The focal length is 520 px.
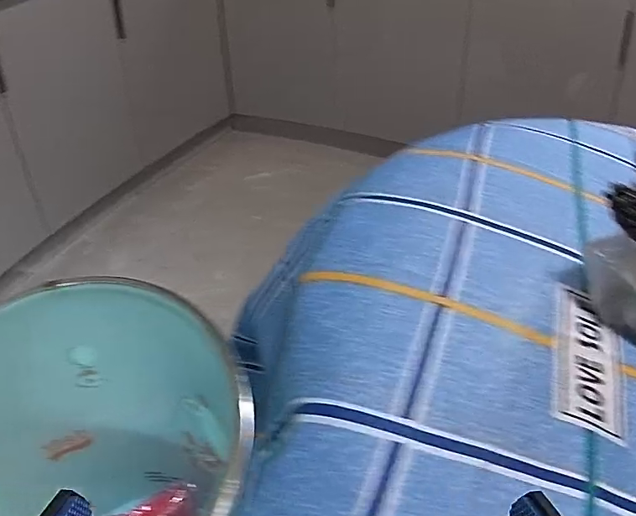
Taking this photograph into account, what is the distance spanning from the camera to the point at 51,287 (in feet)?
0.924

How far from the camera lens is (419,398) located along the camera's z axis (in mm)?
194

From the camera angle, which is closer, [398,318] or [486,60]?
[398,318]

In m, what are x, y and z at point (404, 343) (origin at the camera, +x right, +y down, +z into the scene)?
(0.037, 0.036, 0.217)

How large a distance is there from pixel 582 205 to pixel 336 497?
0.269 meters

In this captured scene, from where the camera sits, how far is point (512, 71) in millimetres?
1293

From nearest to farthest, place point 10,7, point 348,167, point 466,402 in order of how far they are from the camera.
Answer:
point 466,402 < point 10,7 < point 348,167

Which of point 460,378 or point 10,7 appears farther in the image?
point 10,7

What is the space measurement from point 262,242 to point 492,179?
1049 mm

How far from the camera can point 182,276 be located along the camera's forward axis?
124.6 cm

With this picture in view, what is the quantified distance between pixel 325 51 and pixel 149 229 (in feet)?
2.497

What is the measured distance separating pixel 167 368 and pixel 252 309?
129mm

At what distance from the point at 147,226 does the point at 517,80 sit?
1.108 metres

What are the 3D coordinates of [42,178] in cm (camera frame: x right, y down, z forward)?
(-69.8, -23.1, 119.3)

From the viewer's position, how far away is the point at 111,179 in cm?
142.6

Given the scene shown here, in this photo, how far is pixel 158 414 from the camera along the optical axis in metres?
0.339

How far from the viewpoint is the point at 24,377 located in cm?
29.6

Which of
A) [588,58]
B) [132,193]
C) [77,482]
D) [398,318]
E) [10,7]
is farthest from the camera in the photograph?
[132,193]

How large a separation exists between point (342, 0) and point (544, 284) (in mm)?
1389

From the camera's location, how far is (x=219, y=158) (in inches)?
68.21

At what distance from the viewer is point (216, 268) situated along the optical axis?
1272 millimetres

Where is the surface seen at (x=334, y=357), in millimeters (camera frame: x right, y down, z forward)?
(7, 41, 213)

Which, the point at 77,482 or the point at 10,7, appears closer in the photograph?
the point at 77,482
